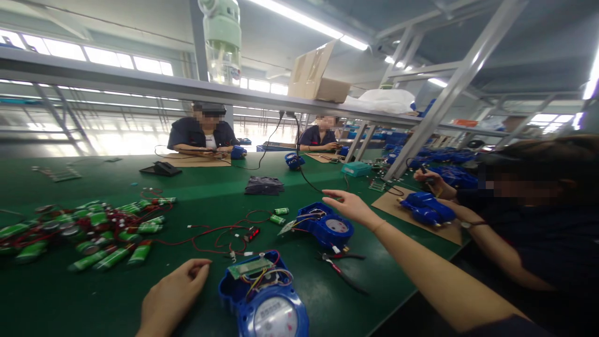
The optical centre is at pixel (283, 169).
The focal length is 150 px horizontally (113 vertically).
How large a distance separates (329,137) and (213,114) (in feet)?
3.90

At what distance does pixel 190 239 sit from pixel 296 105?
0.57 metres

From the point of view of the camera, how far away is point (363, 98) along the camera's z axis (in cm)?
62.2

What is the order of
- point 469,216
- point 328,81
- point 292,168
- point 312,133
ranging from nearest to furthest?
point 328,81 → point 469,216 → point 292,168 → point 312,133

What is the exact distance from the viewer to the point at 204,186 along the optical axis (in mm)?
652

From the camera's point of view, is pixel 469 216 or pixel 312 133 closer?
pixel 469 216

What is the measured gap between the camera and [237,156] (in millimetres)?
1068

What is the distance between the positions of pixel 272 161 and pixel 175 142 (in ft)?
2.18

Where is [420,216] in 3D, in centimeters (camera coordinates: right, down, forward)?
(49.9, 23.0, 54.8)

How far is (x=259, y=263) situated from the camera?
0.832 ft

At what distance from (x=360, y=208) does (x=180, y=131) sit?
1.19m

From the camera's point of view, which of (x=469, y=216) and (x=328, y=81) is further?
(x=469, y=216)

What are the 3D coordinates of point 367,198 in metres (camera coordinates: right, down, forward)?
(0.388, 0.182, 0.690)

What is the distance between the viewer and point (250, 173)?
0.85 m

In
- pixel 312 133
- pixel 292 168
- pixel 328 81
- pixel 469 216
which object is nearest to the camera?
pixel 328 81

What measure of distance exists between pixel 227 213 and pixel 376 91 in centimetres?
84.9

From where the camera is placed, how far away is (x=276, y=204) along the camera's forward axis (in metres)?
0.57

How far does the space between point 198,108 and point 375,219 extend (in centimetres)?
125.0

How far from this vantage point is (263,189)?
0.65m

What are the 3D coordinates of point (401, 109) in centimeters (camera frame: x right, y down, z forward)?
(41.9, -28.0, 53.1)

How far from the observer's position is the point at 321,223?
14.72 inches

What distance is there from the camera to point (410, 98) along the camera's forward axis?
0.62 metres

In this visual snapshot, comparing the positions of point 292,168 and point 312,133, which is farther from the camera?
point 312,133
